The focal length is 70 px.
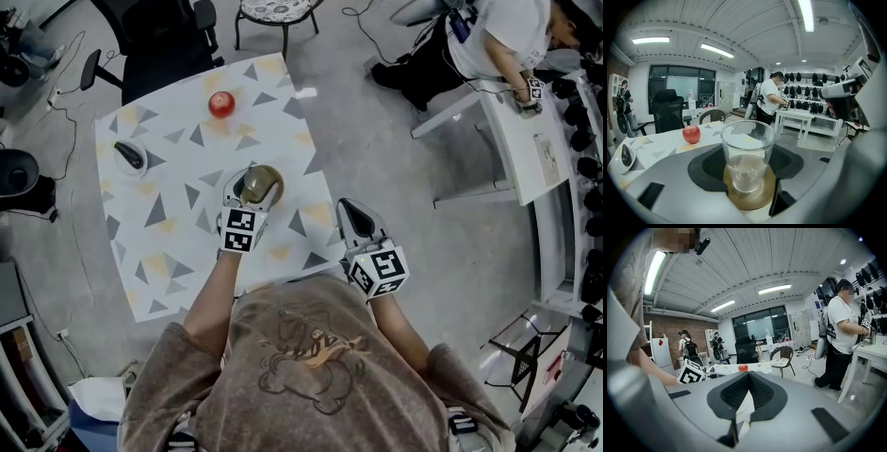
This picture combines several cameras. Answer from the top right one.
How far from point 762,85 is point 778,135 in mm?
1461

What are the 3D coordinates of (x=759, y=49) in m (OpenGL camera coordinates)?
(0.520, 2.413, -2.030)

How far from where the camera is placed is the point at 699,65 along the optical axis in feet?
8.69

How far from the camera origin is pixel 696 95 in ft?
9.84

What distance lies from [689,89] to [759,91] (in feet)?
11.70

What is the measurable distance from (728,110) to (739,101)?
39.28 inches

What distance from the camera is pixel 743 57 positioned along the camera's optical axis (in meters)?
2.71

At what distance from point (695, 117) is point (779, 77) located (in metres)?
3.48

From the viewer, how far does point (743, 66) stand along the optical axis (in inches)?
142.67

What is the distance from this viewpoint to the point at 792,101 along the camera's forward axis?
69.89 inches

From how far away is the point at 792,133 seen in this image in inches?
70.02

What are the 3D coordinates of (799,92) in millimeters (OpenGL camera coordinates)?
(1572, 533, -1597)

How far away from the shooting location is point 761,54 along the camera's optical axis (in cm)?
234.4

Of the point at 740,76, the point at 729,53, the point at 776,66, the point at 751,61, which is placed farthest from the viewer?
the point at 776,66

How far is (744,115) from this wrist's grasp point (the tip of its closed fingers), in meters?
3.20

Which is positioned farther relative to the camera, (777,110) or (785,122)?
(785,122)

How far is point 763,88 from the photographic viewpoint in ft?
3.49

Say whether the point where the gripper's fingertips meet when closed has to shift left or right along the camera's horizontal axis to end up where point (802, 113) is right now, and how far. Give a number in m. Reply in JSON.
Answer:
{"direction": "right", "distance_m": 0.978}

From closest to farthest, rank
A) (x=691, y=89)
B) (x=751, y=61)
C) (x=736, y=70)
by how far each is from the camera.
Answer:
(x=691, y=89), (x=751, y=61), (x=736, y=70)

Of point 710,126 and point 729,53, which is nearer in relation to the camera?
point 710,126

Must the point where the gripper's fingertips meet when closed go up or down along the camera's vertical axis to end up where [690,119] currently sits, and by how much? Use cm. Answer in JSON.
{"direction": "down", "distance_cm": 4.0}

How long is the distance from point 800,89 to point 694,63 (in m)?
4.52

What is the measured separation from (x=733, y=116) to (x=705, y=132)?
296.2cm

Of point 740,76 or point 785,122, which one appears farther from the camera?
point 740,76

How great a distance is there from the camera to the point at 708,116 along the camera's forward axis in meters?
2.67

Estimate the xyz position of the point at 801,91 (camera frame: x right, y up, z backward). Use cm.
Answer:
(161.5, 56.9, -156.2)

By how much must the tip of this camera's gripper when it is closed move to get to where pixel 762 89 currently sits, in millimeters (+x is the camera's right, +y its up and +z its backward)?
(268, 407, -968)
